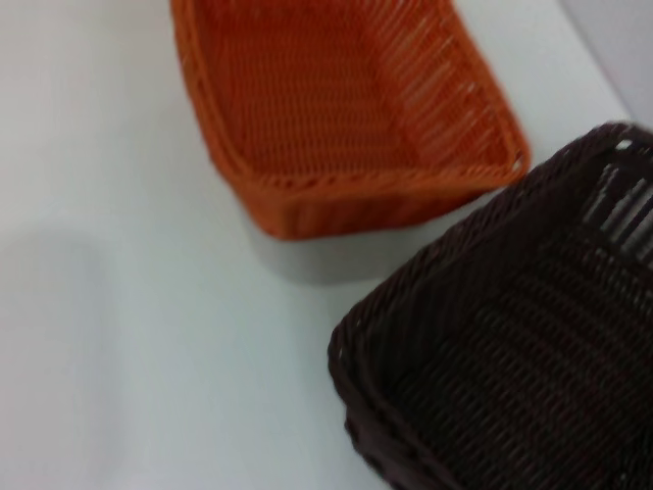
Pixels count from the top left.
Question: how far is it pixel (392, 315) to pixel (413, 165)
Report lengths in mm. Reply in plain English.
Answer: Just about 194 millimetres.

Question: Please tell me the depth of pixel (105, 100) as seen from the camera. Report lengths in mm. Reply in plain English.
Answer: 456 millimetres from the camera.

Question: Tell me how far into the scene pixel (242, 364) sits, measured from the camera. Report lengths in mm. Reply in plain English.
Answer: Roughly 371 millimetres from the viewpoint.

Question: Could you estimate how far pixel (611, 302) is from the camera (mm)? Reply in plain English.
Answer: Around 429 millimetres.

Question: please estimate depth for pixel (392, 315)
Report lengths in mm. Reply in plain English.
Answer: Its depth is about 305 millimetres.

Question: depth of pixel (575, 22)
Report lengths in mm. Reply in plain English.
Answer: The camera is 624 millimetres from pixel (575, 22).

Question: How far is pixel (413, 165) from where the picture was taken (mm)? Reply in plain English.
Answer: Depth: 470 millimetres.

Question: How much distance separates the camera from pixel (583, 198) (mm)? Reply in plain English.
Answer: 439 millimetres or so.

